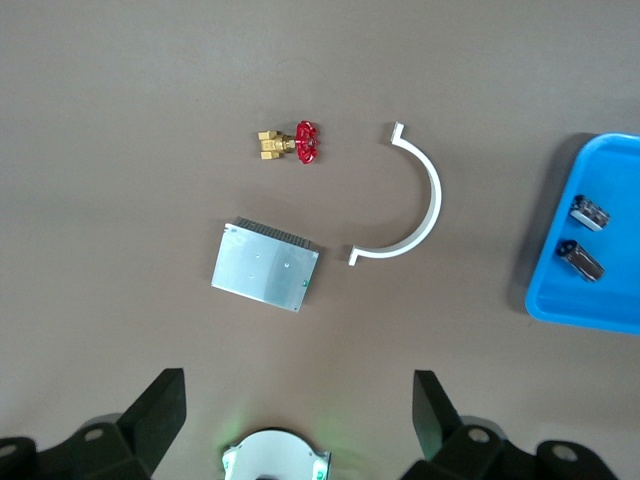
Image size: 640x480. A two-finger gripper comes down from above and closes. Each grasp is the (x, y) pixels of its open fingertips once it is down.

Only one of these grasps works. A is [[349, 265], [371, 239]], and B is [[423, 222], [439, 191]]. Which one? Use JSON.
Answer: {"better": "A", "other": "finger_hits_object"}

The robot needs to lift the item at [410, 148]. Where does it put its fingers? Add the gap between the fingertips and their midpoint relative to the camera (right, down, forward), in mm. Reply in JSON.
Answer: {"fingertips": [[419, 209], [440, 215]], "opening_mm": 32, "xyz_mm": [145, -43, 526]}

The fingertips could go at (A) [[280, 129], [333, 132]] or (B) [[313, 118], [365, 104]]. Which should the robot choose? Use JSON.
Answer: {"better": "A", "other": "misses"}

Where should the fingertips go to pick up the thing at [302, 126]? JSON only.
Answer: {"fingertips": [[288, 141], [323, 141]]}

